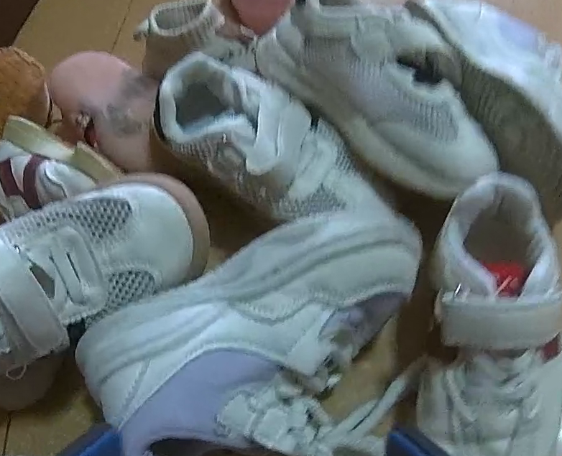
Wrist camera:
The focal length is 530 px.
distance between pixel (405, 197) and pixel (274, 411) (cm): 14
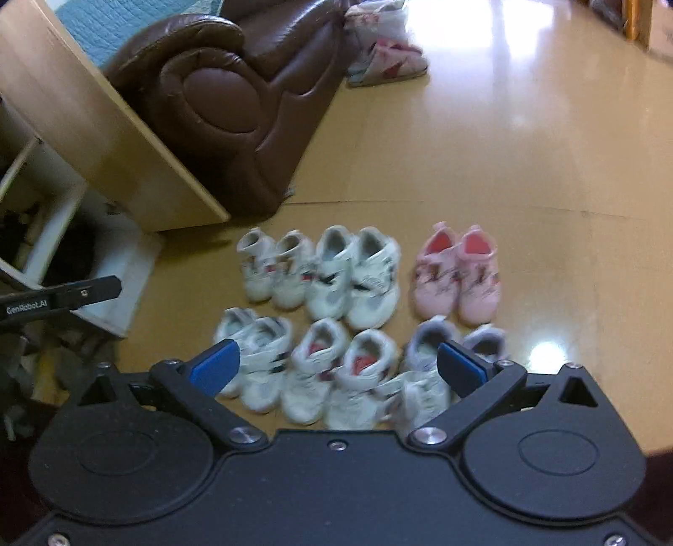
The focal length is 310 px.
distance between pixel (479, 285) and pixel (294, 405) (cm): 30
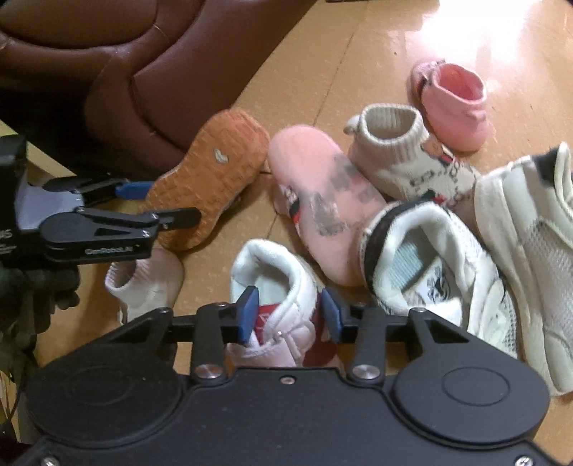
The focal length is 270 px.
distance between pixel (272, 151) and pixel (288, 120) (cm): 11
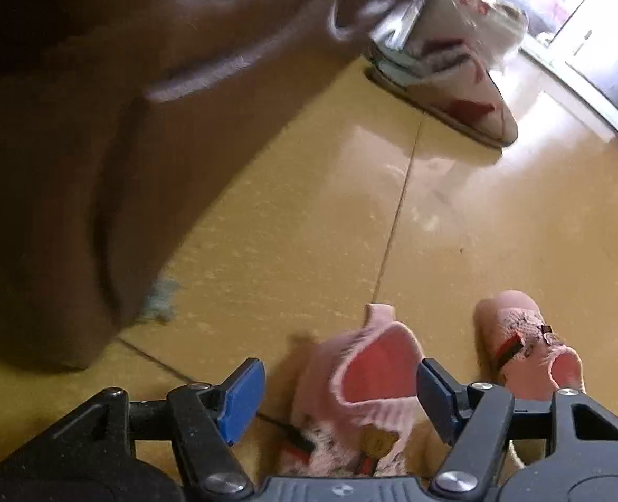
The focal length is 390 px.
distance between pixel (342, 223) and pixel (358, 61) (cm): 34
